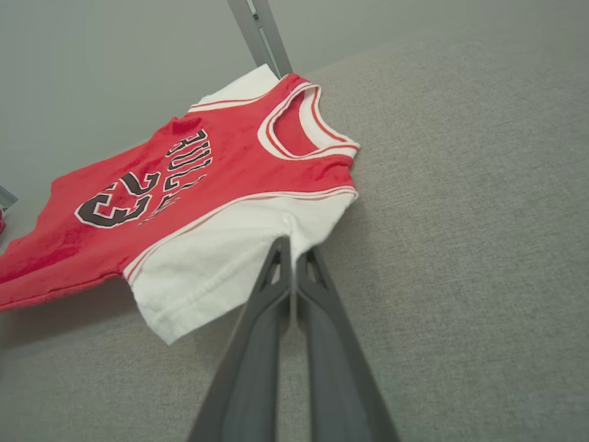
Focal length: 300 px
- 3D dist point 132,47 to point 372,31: 54.5 cm
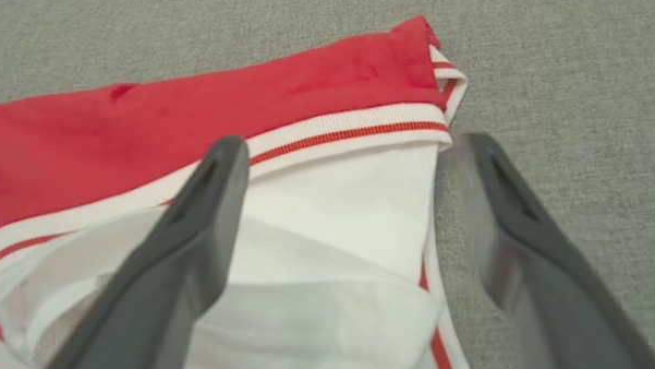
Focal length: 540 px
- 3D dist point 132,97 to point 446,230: 12.8 cm
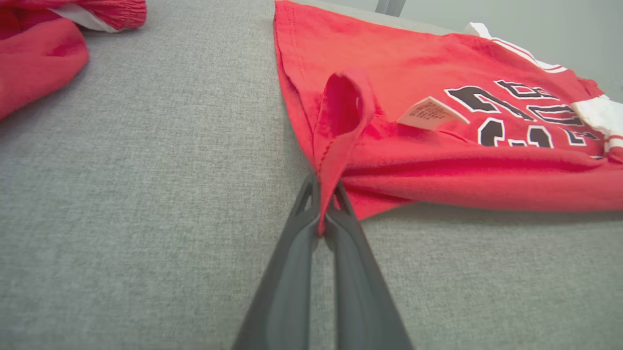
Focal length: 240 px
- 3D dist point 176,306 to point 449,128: 19.9 cm
